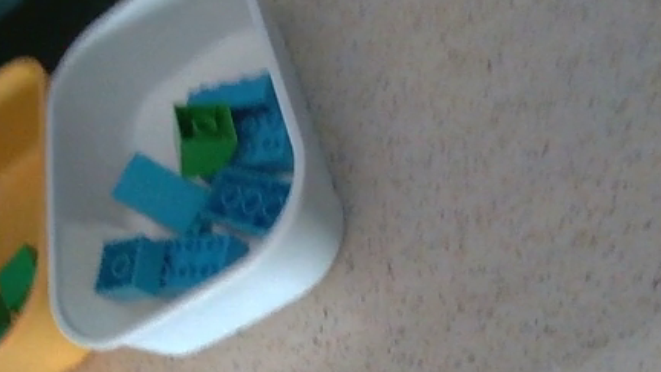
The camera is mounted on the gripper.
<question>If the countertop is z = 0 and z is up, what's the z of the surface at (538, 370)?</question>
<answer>0.0 cm.</answer>
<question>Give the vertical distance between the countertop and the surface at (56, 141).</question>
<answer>6.1 cm.</answer>
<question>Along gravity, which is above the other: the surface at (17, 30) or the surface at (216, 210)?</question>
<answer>The surface at (17, 30).</answer>
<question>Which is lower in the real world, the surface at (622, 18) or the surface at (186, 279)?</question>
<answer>The surface at (622, 18).</answer>
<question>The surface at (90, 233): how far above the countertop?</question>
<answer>3.8 cm.</answer>
